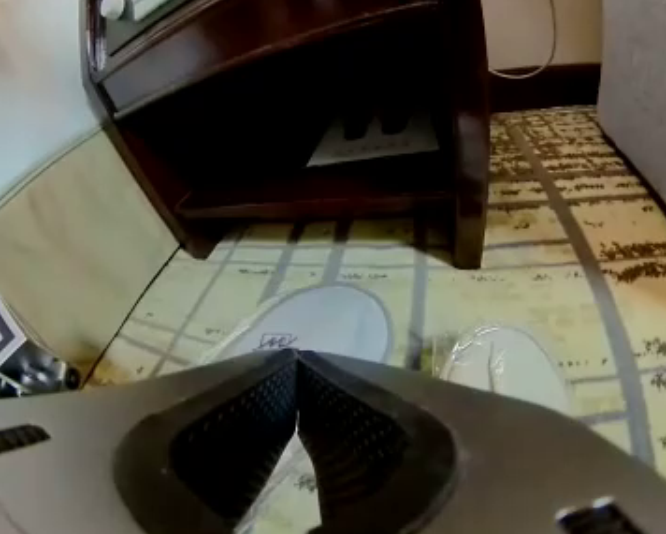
Looking through the camera, the spot at pixel (485,133) is about 9 inches away.
A string stretched from the spot at pixel (517,238) to the spot at pixel (105,184) would measure 25 inches.
Straight-line distance, the spot at pixel (128,132) to the spot at pixel (156,394): 18 inches.
The spot at pixel (464,250) lies at roughly 14 inches from the camera.
The camera is separated from the spot at pixel (156,394) by 3 inches.
The actual distance between the spot at pixel (83,197) and the spot at pixel (485,133) is close to 21 inches.
The distance between the lens and the spot at pixel (105,184) is 14 inches.
